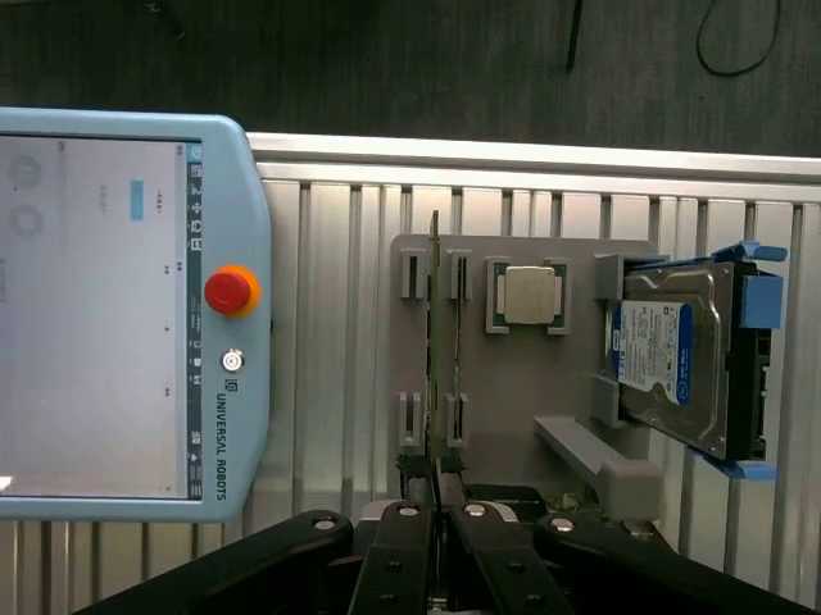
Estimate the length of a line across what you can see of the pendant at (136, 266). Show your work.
True size ≈ 29.3 cm
Edges: (136, 113), (136, 520)
Apparent size = 520 − 113 = 407 px
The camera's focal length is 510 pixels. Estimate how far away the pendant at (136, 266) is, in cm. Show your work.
Distance from the camera = focal length × true size / apparent size = 510 × 29.3 / 407 = 36.7 cm
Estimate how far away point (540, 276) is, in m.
0.382
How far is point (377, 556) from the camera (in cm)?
8.7
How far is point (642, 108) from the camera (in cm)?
126.6
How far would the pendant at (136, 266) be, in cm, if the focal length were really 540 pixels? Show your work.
Distance from the camera = focal length × true size / apparent size = 540 × 29.3 / 407 = 38.9 cm
